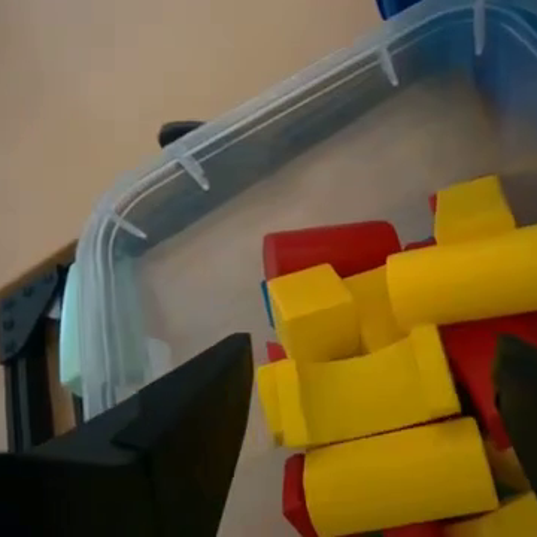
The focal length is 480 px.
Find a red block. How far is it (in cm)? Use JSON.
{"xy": [354, 245], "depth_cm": 21.2}
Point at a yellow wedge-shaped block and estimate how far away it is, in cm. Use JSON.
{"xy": [473, 214], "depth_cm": 18.9}
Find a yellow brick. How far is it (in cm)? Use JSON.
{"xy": [381, 333], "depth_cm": 18.6}
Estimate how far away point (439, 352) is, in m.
0.16
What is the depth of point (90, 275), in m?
0.18
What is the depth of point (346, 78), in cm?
18.1
